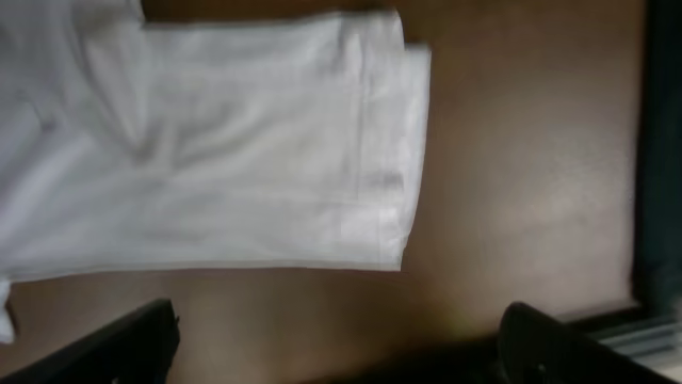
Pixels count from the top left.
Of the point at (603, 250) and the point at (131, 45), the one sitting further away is the point at (603, 250).
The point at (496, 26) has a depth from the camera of 26.2 cm.
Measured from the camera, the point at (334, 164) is 30.8 cm away.
